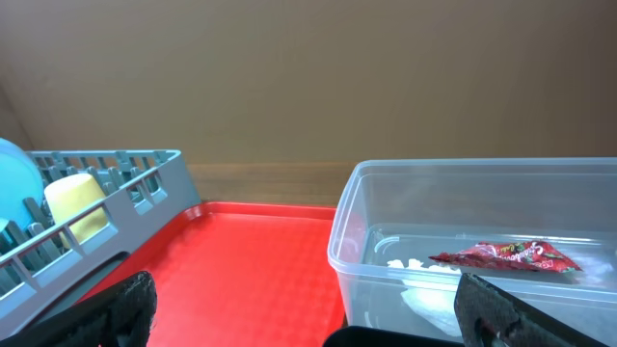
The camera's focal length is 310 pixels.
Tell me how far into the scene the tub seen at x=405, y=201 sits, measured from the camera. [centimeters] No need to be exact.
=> 37 centimeters
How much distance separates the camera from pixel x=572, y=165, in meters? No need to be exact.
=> 0.31 meters
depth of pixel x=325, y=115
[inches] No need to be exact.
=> 24 inches
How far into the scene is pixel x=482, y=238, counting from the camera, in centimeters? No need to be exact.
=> 36 centimeters
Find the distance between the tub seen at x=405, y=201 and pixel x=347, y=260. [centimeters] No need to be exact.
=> 14 centimeters
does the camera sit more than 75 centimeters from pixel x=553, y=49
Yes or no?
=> no
